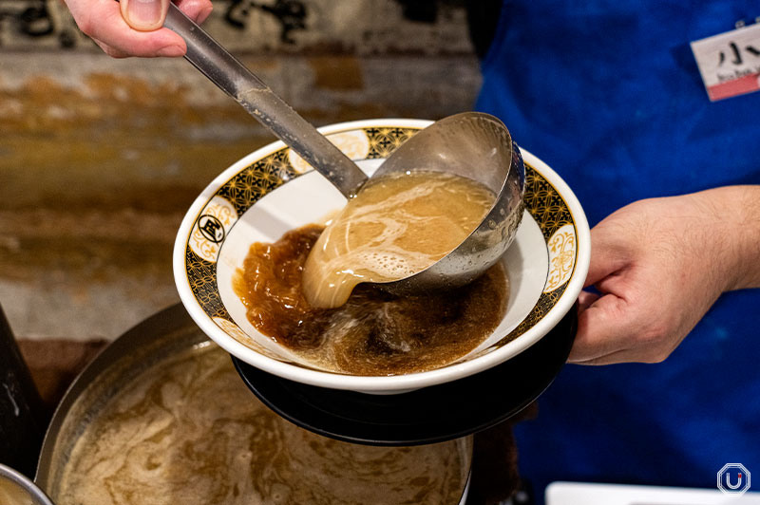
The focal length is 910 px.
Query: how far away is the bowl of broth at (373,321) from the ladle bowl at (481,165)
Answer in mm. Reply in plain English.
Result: Between the ladle bowl at (481,165) and the bowl of broth at (373,321), the distance is 112 millimetres.
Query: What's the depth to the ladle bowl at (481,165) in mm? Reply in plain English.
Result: From the lens, the ladle bowl at (481,165) is about 497 millimetres away.
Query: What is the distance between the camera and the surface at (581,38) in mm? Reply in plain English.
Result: Looking through the camera, the surface at (581,38) is about 565 millimetres away.
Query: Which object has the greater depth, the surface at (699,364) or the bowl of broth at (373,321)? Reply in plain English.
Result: As for the surface at (699,364) and the bowl of broth at (373,321), the farther away is the surface at (699,364).
